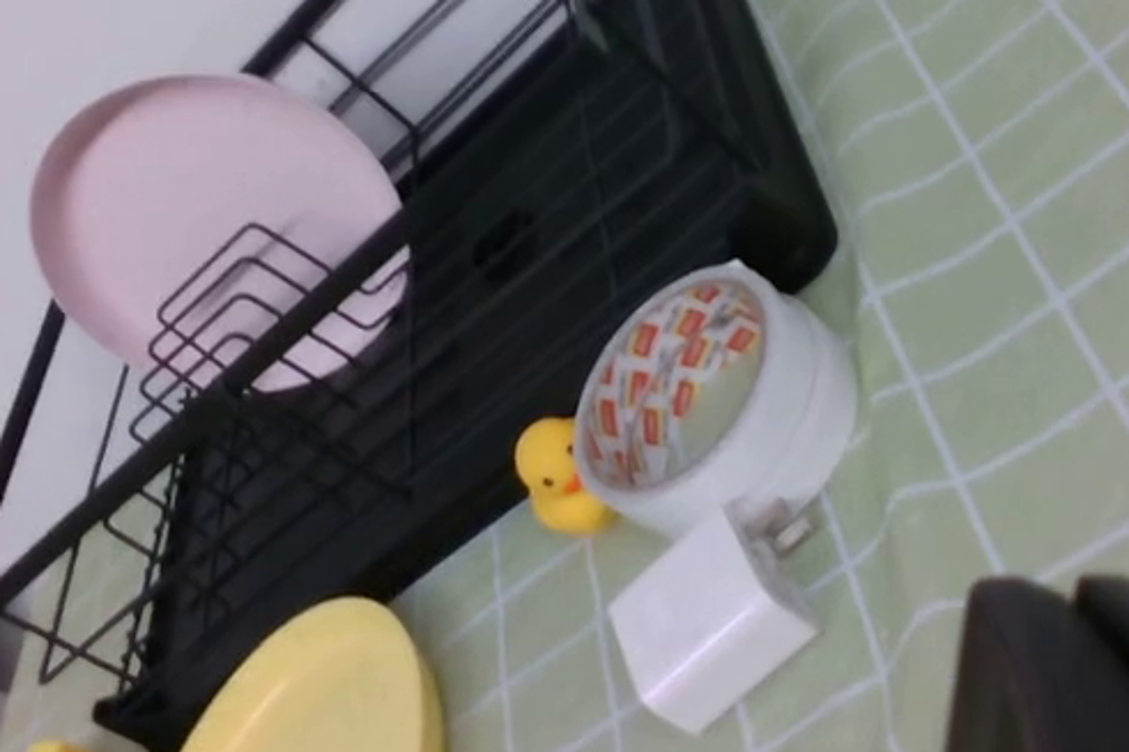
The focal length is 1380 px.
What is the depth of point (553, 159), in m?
0.604
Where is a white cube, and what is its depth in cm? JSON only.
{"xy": [713, 619], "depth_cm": 38.1}
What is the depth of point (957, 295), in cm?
40.3
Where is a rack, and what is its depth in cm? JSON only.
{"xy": [589, 143], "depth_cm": 58.6}
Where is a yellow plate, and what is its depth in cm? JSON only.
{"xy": [325, 734], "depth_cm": 54.4}
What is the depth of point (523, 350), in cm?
54.1
